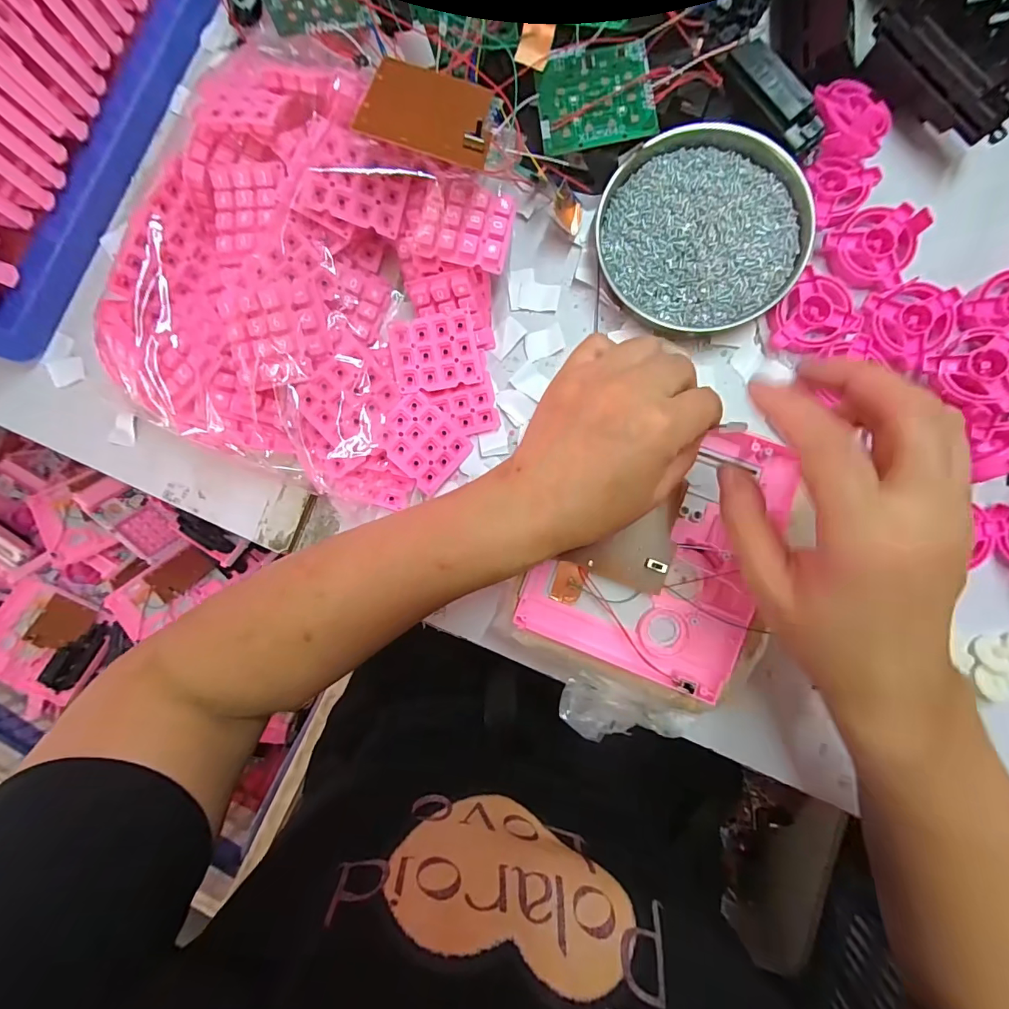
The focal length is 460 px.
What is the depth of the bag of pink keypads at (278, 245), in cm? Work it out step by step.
Edges: (130, 221), (500, 420)
True size ≈ 28.2 cm
Apparent size = √((500 − 130)² + (420 − 221)²) = 420 px
Distance = focal length × true size / apparent size = 460 × 28.2 / 420 = 30.9 cm
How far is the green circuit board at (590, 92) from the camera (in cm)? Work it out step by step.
Edges: (538, 107), (652, 89)
True size ≈ 7.5 cm
Apparent size = √((652 − 538)² + (107 − 89)²) = 115 px
Distance = focal length × true size / apparent size = 460 × 7.5 / 115 = 30.0 cm
